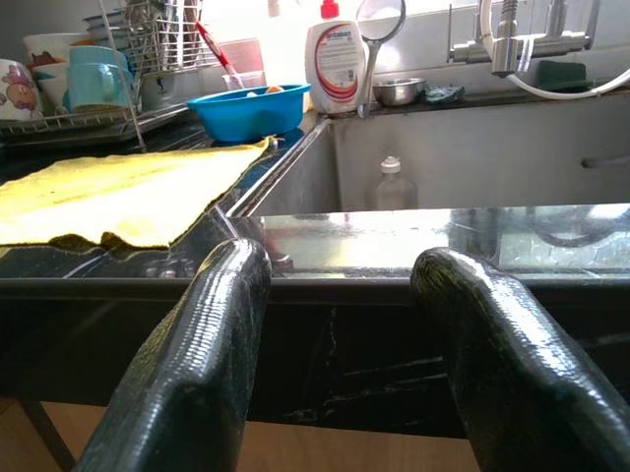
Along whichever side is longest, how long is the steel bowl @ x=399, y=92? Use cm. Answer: approx. 7.6 centimeters
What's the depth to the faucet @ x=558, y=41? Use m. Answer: approx. 0.567 meters
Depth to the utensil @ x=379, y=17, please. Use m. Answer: approx. 0.626 meters
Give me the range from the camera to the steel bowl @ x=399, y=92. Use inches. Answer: approx. 24.7 inches
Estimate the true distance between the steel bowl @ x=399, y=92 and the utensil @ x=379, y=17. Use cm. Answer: approx. 12.4 centimeters
